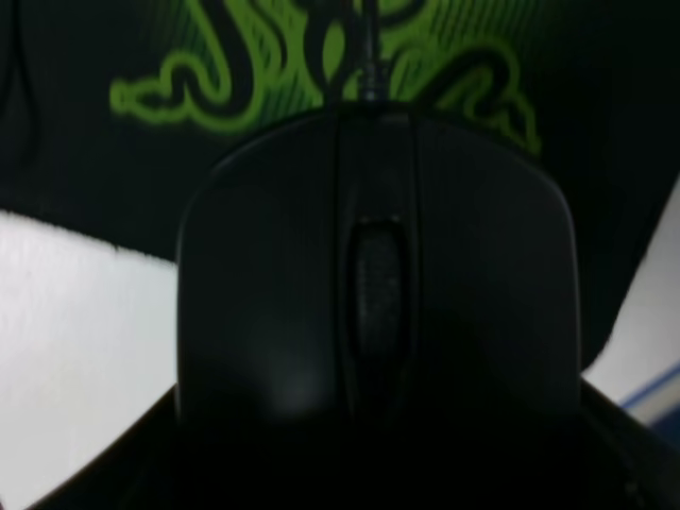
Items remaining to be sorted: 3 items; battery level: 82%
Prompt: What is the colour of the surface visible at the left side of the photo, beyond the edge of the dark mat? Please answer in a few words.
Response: White or pale grey

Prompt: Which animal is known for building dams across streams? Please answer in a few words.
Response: The beaver

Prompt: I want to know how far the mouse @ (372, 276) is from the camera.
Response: The camera is 3.2 in from the mouse @ (372, 276).

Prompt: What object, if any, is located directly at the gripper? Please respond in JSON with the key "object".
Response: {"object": "black computer mouse"}

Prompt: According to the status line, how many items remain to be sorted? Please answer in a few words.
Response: 3 items

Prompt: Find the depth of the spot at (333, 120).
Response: 3.4 in or so.

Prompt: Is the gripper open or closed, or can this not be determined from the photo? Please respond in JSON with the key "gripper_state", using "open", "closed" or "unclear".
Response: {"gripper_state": "open"}

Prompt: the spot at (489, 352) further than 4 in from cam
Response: no

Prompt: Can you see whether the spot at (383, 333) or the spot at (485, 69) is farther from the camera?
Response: My answer is the spot at (485, 69).

